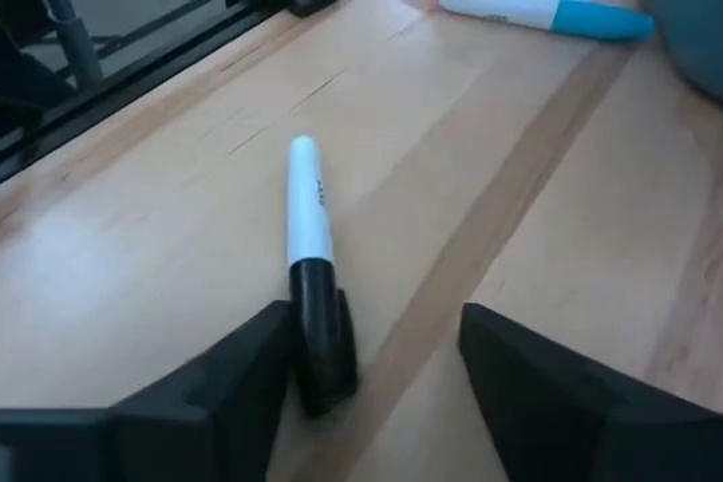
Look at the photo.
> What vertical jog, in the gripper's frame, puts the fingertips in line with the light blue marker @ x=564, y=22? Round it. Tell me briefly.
Go 3 inches up.
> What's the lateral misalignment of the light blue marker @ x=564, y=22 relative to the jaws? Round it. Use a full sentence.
Seen from the wrist camera, the light blue marker @ x=564, y=22 is offset from the fingertips by 3 inches to the right.
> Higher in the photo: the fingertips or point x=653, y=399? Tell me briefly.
The fingertips are higher in the photo.
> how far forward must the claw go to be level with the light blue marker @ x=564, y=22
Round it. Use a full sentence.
Depth-wise, along the approach, the light blue marker @ x=564, y=22 lies in front of the fingers by 3 inches.
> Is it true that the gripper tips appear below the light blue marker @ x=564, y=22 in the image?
Yes.
